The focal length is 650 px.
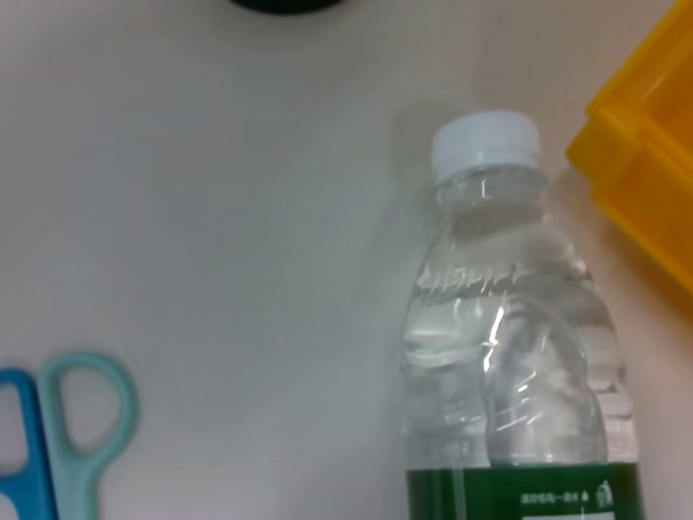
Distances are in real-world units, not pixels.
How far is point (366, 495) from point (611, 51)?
0.181m

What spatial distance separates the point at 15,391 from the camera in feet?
0.658

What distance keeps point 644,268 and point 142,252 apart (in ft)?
0.545

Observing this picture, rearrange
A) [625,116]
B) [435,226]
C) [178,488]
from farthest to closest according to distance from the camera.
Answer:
[435,226]
[178,488]
[625,116]

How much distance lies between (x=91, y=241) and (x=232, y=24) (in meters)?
0.094

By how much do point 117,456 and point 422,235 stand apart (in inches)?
4.62

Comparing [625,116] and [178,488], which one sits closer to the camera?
[625,116]

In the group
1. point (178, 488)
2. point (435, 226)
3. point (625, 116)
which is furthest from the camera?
point (435, 226)

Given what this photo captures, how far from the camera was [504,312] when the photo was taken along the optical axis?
17.5cm

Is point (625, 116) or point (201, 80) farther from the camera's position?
point (201, 80)

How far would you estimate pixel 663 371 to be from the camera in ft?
0.697

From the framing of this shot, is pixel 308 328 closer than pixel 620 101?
No

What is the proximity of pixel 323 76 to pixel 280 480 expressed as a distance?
0.139 metres

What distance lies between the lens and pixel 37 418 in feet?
0.639

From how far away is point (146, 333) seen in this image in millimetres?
208

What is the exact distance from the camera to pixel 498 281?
0.180 meters

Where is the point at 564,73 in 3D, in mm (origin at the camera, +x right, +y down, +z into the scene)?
(77, -69, 242)

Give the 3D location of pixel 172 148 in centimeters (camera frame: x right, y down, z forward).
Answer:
(-6.2, -3.9, 22.6)

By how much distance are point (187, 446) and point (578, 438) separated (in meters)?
0.112

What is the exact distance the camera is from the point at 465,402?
0.169m

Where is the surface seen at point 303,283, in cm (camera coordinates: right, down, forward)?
(-1.6, 0.7, 21.5)

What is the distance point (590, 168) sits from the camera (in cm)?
18.6

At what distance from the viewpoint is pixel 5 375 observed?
200mm
